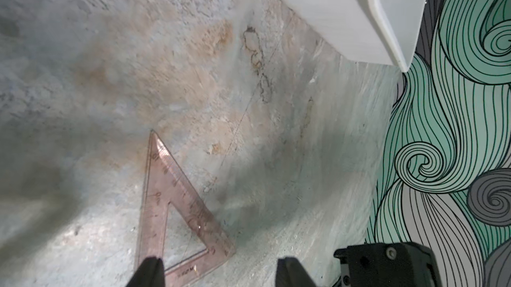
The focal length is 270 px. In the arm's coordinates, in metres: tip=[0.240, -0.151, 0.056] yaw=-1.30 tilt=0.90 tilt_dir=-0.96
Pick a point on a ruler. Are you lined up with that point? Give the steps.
Ruler: pixel (168, 191)
Going straight down, the gripper lands at: (140, 219)
Gap right in the image ≈ 0.017 m
Gap up in the image ≈ 0.007 m
Image right, in the arm's axes = (cos(yaw), sin(yaw)) = (cos(-1.30), sin(-1.30)) = (0.267, -0.964)
Image up, in the arm's axes = (-sin(yaw), cos(yaw)) = (0.964, 0.267)
Move = gap right * image right + gap up * image up = 0.017 * (0.267, -0.964) + 0.007 * (0.964, 0.267) = (0.011, -0.015) m
Target = tip + move = (0.240, -0.151) + (0.011, -0.015) = (0.251, -0.166) m
Length of the move = sqrt(0.011^2 + (-0.015)^2) = 0.019 m
Lined up (within 0.02 m)? 0.019 < 0.02, so yes
